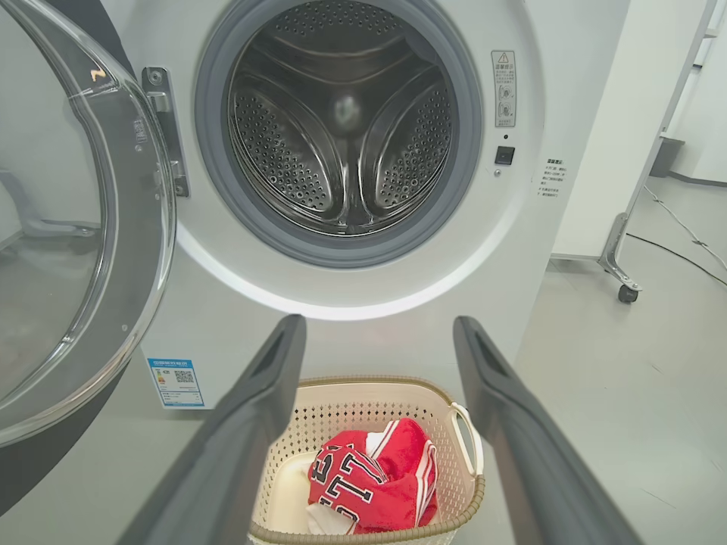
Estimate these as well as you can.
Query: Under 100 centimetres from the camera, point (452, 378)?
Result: yep
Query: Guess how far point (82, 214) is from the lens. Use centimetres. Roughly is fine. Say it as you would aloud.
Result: thirty-one centimetres
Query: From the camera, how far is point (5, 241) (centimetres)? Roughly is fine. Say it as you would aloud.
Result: twenty-five centimetres
